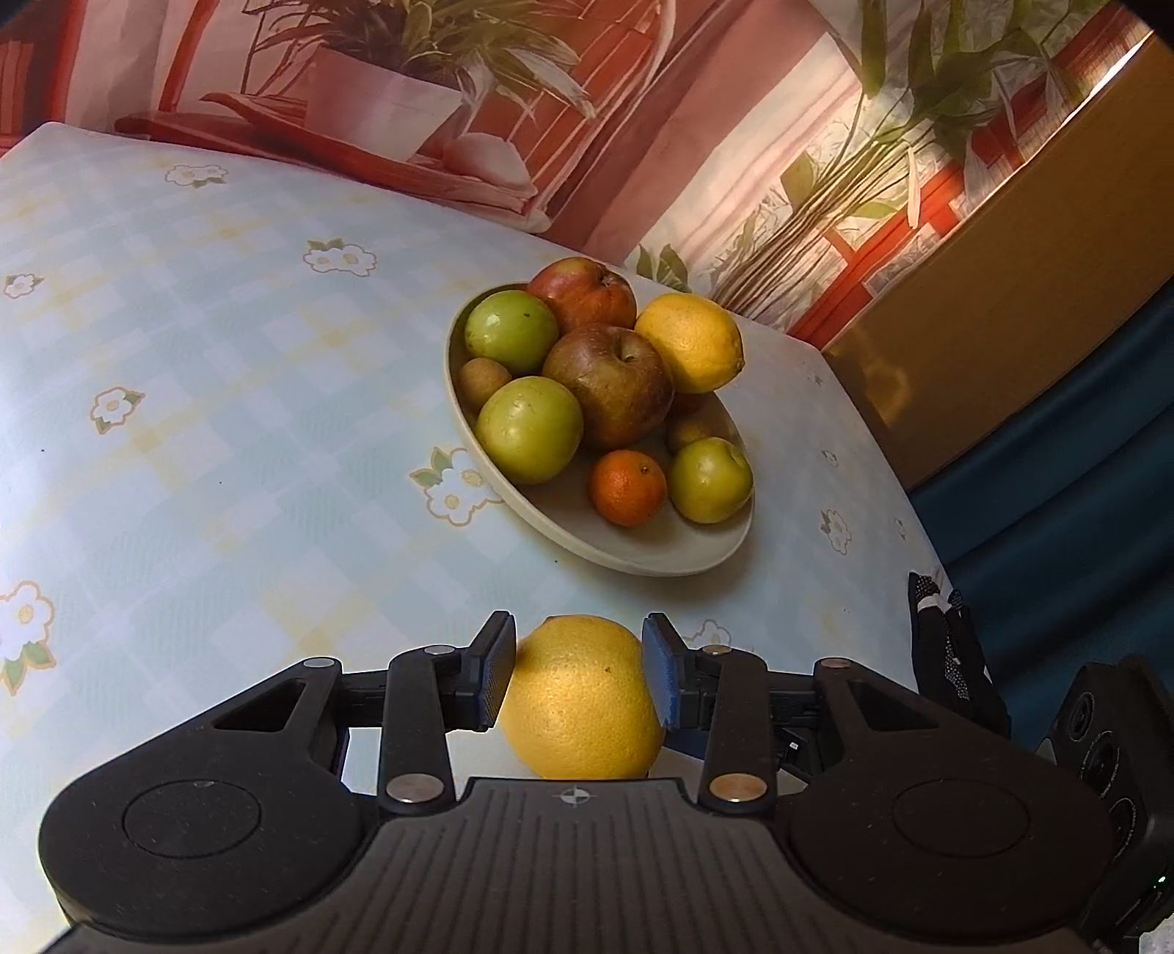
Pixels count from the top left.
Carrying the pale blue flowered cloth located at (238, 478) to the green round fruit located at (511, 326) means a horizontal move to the right in the frame.
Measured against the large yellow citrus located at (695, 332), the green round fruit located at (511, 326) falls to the left in the image.
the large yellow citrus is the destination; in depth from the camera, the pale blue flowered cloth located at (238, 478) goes farther
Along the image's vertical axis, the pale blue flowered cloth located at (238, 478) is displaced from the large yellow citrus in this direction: down.
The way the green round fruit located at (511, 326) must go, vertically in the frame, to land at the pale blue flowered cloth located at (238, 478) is down.
